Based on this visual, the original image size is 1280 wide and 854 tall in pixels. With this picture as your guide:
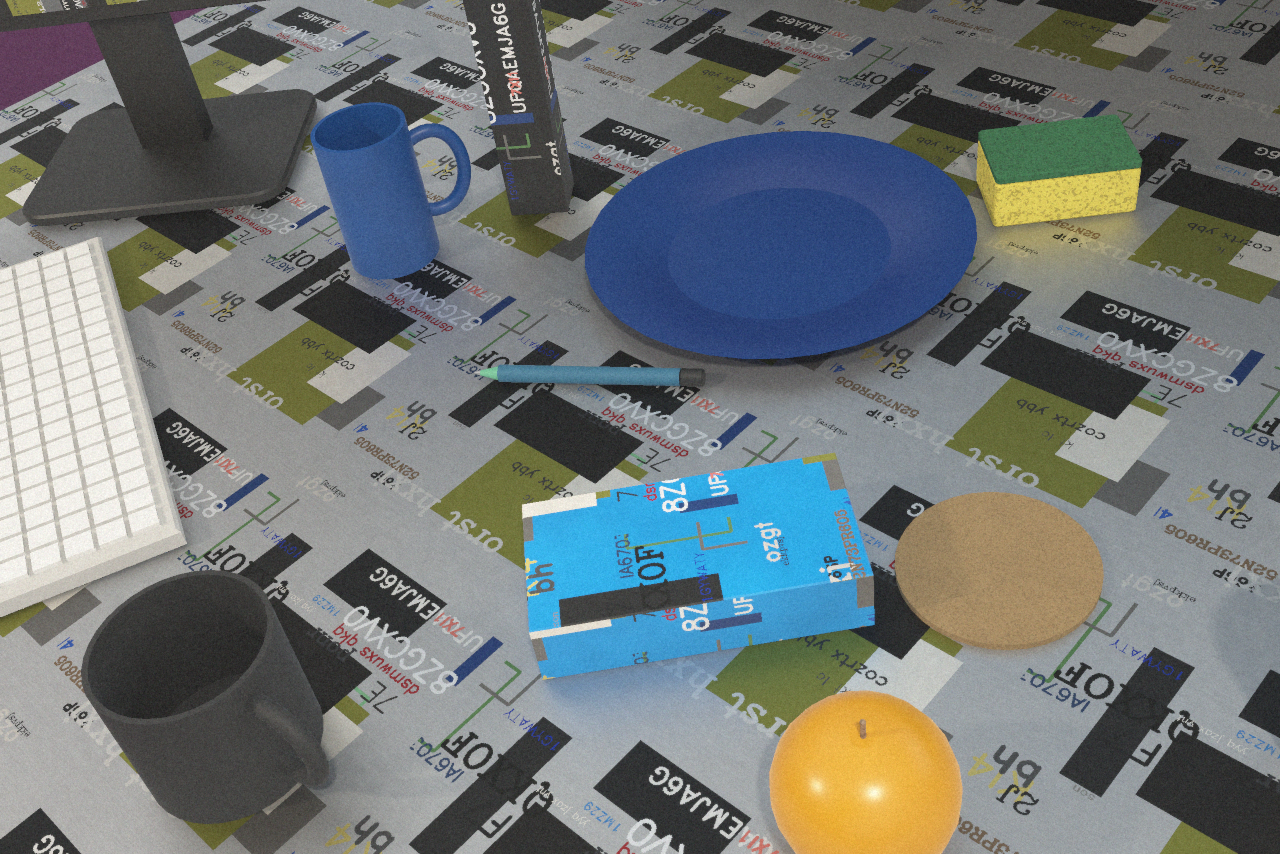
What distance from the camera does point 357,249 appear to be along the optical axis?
3.137ft

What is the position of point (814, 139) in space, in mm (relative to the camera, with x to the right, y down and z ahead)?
(129, -212, 1001)

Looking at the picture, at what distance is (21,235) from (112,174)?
3.44 inches

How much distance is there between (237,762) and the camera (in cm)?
62.6

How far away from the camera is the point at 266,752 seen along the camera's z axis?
63.5 cm

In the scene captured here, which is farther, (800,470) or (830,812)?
(800,470)

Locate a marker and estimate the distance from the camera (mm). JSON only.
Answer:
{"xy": [596, 375], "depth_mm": 844}

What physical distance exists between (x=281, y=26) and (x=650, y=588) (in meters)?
0.860

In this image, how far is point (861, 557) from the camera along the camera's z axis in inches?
26.29

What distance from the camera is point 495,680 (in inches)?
27.20

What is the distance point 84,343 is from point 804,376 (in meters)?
0.494

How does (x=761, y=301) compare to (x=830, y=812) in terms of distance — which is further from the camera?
(x=761, y=301)

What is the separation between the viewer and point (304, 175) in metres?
1.090

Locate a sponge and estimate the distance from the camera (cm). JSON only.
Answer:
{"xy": [1058, 170], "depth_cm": 88.9}

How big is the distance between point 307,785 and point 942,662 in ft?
1.015

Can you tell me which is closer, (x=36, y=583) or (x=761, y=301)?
(x=36, y=583)

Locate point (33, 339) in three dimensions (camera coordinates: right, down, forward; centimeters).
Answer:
(-42.0, -6.1, 93.8)

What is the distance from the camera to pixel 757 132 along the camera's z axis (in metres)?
1.049

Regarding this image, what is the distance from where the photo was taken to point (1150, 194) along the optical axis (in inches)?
36.42
